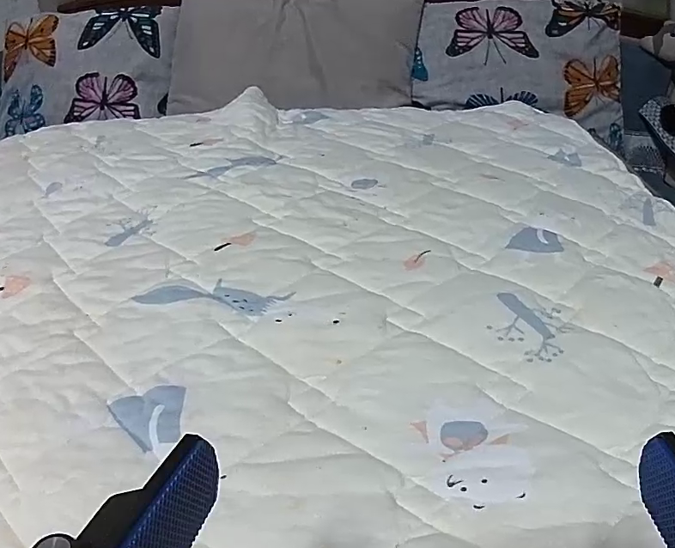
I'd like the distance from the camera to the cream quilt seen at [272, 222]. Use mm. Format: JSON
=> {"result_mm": 395}
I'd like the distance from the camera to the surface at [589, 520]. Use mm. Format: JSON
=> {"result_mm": 184}
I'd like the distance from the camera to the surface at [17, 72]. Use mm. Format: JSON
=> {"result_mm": 1119}
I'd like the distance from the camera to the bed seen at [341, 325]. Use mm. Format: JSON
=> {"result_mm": 295}
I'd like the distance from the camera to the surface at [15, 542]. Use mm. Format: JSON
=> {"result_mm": 179}
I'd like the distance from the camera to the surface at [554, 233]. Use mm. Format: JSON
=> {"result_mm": 381}
